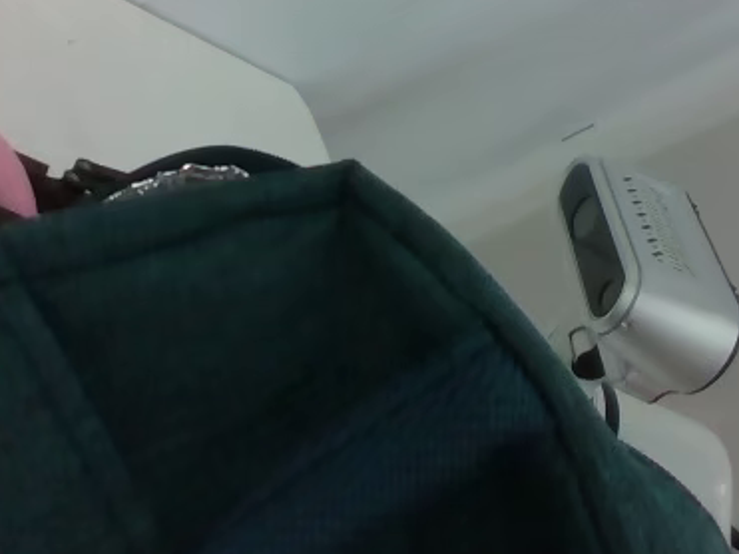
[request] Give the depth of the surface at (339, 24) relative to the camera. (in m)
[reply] 0.802 meters
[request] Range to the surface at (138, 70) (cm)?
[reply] 64.0 centimeters
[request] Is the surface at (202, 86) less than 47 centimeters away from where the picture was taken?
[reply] No
